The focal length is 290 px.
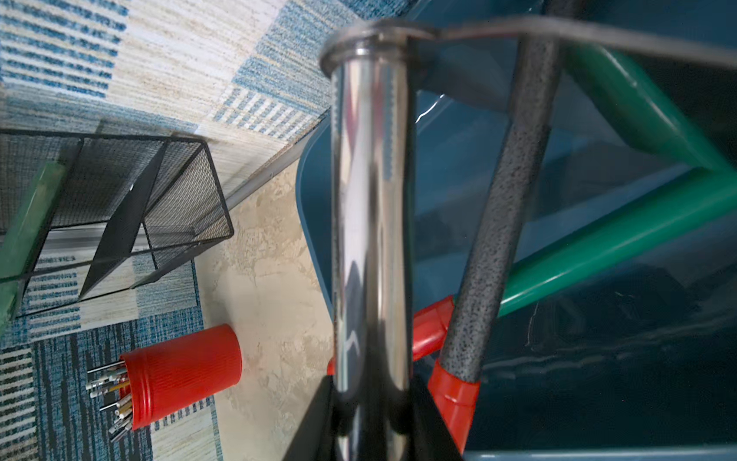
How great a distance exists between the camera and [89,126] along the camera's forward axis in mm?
316

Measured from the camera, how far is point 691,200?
124 millimetres

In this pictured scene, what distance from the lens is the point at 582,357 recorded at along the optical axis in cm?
19.3

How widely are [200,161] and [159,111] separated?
0.08 m

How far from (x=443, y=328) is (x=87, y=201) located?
0.54 meters

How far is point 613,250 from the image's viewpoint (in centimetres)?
14.0

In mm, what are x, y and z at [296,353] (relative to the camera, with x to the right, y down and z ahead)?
(-102, 164, 423)

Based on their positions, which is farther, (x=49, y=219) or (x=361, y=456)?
(x=49, y=219)

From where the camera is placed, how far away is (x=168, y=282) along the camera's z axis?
67.6 centimetres

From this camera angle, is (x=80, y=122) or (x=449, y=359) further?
(x=80, y=122)

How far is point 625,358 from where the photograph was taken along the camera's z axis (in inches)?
6.98

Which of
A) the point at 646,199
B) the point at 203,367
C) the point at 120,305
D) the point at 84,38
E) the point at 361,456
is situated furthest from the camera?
the point at 120,305

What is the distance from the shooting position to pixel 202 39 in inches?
9.67

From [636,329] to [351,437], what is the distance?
0.20 meters

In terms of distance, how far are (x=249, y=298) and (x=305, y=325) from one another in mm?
155

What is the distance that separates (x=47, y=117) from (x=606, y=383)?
507 mm

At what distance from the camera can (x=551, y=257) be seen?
15.4 cm

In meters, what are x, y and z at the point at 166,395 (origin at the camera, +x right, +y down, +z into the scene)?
(-0.306, 0.232, 0.450)

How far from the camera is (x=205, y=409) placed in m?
0.67

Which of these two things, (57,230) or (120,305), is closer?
(57,230)

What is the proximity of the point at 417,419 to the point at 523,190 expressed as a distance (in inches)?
4.93

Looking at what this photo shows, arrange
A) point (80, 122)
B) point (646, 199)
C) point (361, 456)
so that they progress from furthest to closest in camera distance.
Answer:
point (80, 122)
point (646, 199)
point (361, 456)

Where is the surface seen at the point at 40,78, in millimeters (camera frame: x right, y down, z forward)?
(-272, -117, 247)
